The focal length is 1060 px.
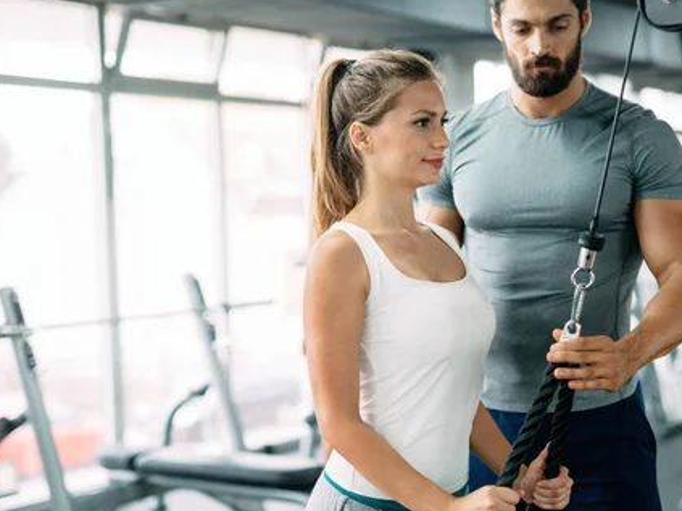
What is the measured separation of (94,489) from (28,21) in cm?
239

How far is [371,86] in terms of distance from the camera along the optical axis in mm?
1381

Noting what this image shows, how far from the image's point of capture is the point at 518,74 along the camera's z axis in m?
1.58

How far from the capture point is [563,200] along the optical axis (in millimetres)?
1584

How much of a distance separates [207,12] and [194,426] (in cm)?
246

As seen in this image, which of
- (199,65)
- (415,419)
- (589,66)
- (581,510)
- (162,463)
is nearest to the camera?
(415,419)

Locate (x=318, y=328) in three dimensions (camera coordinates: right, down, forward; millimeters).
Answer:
(-27, 86, 1259)

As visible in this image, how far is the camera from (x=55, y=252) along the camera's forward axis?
5.58 meters

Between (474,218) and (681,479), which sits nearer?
(474,218)

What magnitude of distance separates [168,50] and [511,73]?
478cm

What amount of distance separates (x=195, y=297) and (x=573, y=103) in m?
3.42

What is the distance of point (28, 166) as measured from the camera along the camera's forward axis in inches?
216

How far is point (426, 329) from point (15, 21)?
4567mm

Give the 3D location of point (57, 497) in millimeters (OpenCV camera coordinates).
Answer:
(-999, 852, 3768)

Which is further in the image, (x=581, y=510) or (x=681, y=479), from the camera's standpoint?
(x=681, y=479)

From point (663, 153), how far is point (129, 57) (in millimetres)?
4680

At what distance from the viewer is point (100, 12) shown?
5653 millimetres

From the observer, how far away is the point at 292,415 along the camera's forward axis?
687 centimetres

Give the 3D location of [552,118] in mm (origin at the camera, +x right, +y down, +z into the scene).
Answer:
(325, -211, 1631)

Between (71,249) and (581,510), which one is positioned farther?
(71,249)

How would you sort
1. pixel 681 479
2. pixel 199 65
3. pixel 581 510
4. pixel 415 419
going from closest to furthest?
pixel 415 419
pixel 581 510
pixel 681 479
pixel 199 65

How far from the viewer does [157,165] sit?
611cm

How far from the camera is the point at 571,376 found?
1.26 m
